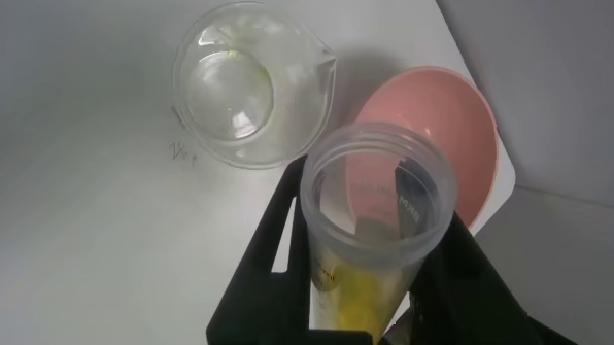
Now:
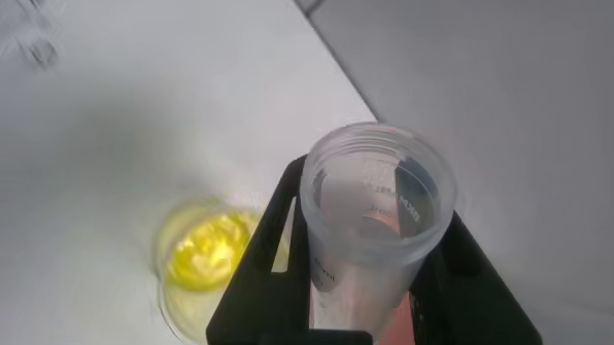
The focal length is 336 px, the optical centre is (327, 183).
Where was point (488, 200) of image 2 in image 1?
[542, 76]
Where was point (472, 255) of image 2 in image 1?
on the gripper
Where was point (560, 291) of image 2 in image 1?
[605, 191]
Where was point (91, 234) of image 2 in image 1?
[106, 59]
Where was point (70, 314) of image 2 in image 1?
[90, 140]
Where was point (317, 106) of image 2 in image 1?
out of view
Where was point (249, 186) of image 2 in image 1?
[274, 34]
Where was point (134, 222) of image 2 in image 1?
[150, 54]
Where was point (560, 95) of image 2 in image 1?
out of view
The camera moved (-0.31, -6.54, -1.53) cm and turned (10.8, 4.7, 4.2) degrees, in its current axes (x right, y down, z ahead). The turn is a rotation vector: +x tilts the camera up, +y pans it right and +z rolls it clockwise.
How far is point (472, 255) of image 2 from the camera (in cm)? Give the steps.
Same point in image 1: it moves with the camera, so can't triangulate
Depth by eye ~ 8.5 cm
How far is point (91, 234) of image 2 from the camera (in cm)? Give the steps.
Same point in image 1: (106, 59)
Lens distortion: small
With the camera's turn undone = (106, 59) rotated by (-10.8, -4.7, -4.2) degrees = (69, 139)
Disparity in y = 139 - 234 = -95 px
Pixels from centre = 139 - 183 = -44 px
Depth = (focal length * move down - pixels from centre * move ahead) / disparity = (336 * (-6.54) - (-44) * (-1.53)) / (-95) = (-2197.44 - 67.32) / (-95) = -2264.76 / (-95) = 23.8 cm
